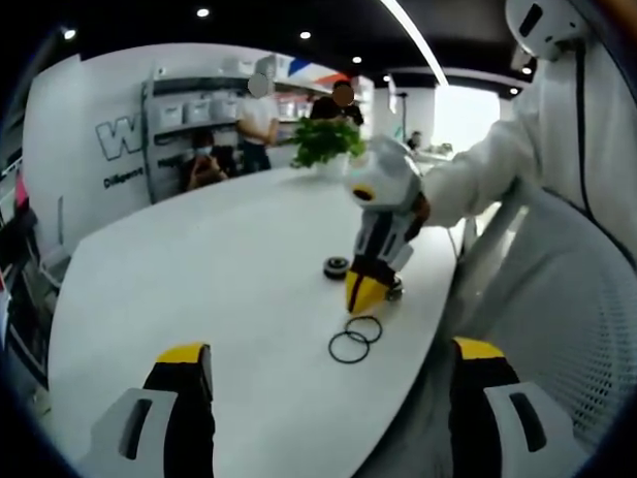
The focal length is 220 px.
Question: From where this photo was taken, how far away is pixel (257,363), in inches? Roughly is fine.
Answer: 8

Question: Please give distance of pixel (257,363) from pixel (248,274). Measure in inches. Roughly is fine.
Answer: 7

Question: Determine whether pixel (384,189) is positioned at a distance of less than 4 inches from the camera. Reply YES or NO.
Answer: NO.

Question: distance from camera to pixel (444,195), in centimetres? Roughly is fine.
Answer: 25

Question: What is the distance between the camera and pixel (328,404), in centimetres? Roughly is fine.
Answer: 16

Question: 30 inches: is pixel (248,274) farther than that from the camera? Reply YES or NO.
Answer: NO.

